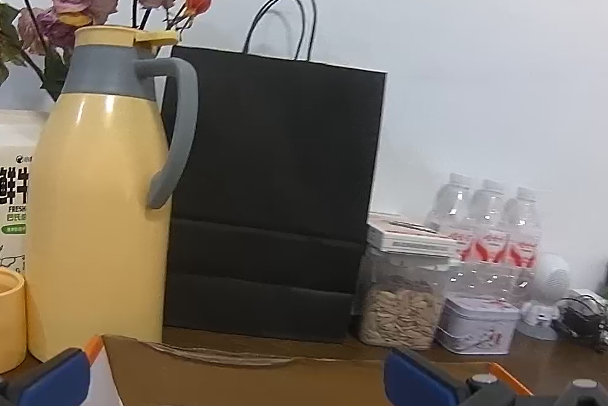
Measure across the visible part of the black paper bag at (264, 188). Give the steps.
Real size: about 32.5 cm
Edge pixels: (248, 334), (279, 59)
Size in the image = sqrt((279 - 248)^2 + (334 - 59)^2) = 277 px
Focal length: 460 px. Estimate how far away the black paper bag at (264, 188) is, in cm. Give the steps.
Distance from the camera = focal length * real size / size in the image = 460 * 32.5 / 277 = 54.0 cm
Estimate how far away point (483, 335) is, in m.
0.538
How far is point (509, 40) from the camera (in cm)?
59.3
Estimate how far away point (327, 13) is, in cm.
58.6
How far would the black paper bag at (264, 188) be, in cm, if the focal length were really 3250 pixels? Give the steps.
Distance from the camera = focal length * real size / size in the image = 3250 * 32.5 / 277 = 381.3 cm
